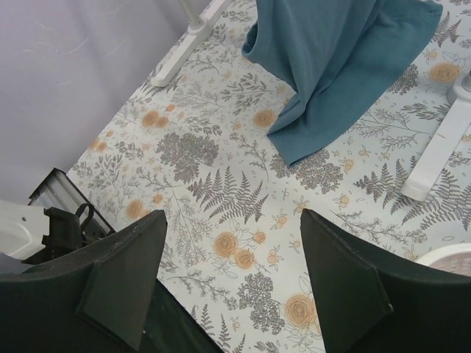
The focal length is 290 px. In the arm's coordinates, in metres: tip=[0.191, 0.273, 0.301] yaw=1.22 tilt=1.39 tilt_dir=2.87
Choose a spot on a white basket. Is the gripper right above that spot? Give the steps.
White basket: at (452, 259)
Going straight down, the gripper lands at: (320, 290)
Offset right in the picture ≈ 0.139 m
Offset up in the picture ≈ 0.011 m
Picture right, in the arm's axes = (cos(yaw), sin(yaw)) = (cos(1.22), sin(1.22)) = (0.344, 0.939)
Picture up, in the arm's axes = (-sin(yaw), cos(yaw)) = (-0.939, 0.344)
Move = offset right · picture right + offset up · picture up = 0.139 · (0.344, 0.939) + 0.011 · (-0.939, 0.344) = (0.037, 0.134) m
Target = tip + move = (0.191, 0.273) + (0.037, 0.134) = (0.228, 0.407) m
Distance to move = √(0.037² + 0.134²) = 0.139 m
Lined up (within 0.02 m)? 0.139 ≥ 0.02, so no
